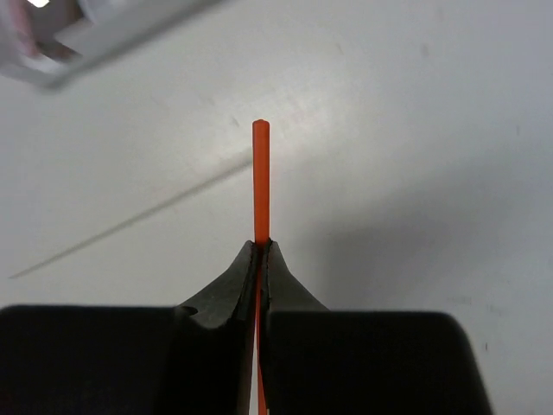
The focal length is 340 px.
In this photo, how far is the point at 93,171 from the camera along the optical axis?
24.9 centimetres

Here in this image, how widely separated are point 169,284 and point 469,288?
0.684 feet

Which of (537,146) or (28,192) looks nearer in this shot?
(537,146)

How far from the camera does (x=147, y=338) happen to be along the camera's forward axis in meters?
0.033

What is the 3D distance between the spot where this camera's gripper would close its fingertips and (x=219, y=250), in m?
0.100

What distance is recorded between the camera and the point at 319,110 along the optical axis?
219mm

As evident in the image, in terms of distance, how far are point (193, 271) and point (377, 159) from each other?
15.0cm

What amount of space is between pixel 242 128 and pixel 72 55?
0.124m

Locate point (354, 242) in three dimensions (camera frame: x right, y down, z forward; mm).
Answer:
(52, 20, 227)

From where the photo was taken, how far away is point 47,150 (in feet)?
0.828

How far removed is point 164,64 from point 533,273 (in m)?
0.278

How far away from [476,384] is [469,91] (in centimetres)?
21.9

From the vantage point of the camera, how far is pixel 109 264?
0.257 metres

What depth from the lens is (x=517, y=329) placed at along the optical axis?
21.8 cm

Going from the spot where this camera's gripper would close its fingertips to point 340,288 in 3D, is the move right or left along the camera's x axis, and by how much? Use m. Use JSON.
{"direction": "right", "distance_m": 0.050}

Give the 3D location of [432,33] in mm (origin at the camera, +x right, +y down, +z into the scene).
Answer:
(95, -109, 203)

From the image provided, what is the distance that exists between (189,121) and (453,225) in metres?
0.188

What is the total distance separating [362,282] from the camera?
0.754ft

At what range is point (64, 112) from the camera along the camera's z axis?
9.70 inches

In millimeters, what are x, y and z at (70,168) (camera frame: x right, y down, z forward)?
(-155, -33, 252)

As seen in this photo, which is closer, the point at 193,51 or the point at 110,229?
the point at 193,51

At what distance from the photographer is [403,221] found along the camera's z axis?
0.723 feet

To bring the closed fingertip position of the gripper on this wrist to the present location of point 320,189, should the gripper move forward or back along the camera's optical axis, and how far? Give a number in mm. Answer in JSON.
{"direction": "forward", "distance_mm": 77}

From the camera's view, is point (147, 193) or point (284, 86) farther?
point (147, 193)

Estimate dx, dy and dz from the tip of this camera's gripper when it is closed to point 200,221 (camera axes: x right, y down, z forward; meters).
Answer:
(-0.048, -0.010, 0.092)
